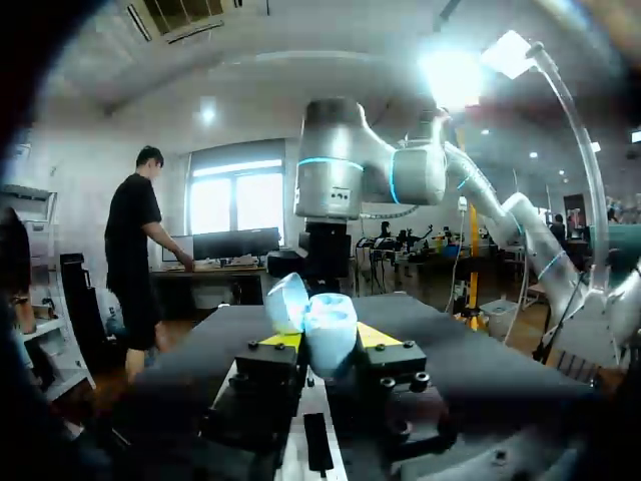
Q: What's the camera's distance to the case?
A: About 0.114 m
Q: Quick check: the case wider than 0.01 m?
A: Yes
